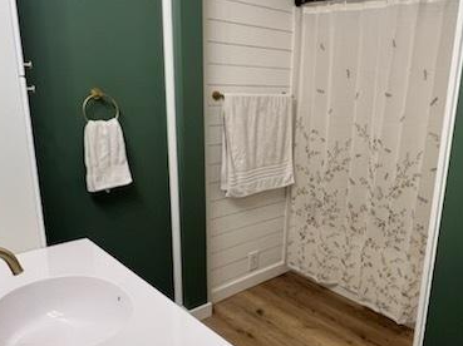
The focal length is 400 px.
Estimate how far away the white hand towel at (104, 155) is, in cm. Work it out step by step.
Endpoints: (100, 119), (109, 192)
True size ≈ 34.0 cm
Apparent size = √((109 - 100)² + (192 - 119)²) = 74 px
Distance from the camera = focal length × true size / apparent size = 400 × 34.0 / 74 = 183.8 cm
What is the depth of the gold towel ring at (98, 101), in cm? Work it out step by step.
Endpoints: (82, 105), (118, 105)
True size ≈ 16.4 cm
Apparent size = 118 - 82 = 36 px
Distance from the camera = focal length × true size / apparent size = 400 × 16.4 / 36 = 182.2 cm
